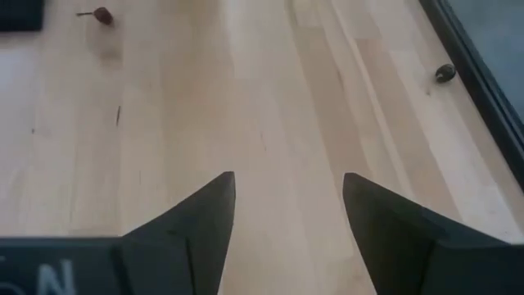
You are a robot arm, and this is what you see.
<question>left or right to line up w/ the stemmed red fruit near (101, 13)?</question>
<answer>Left.</answer>
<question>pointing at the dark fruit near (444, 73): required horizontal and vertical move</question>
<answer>Right 9.8 inches and up 0.9 inches.</answer>
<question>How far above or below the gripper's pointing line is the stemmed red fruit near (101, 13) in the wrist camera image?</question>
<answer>Up 3.9 inches.</answer>
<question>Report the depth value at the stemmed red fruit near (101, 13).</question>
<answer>13.6 inches.</answer>
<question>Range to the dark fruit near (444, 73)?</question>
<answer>14.7 inches.</answer>
